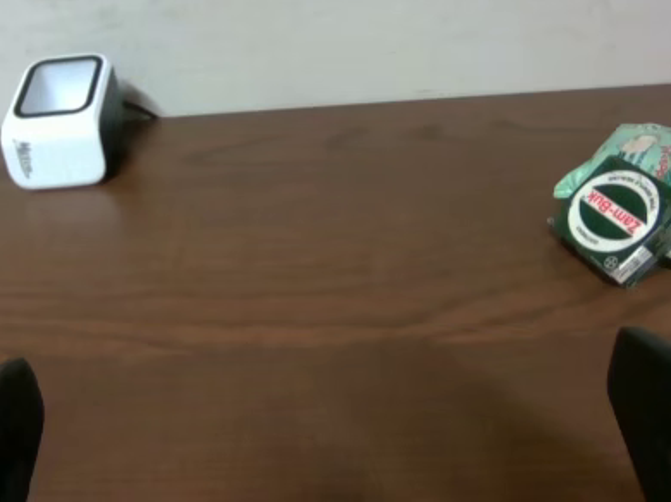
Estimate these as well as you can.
**How much is the width of the dark green Zam-Buk box?
A. 3.5 cm
B. 1.9 cm
C. 1.0 cm
D. 6.3 cm**
D. 6.3 cm

**Which one is more distant from the lens: the green pack at (651, 146) or the dark green Zam-Buk box?
A. the dark green Zam-Buk box
B. the green pack**
B. the green pack

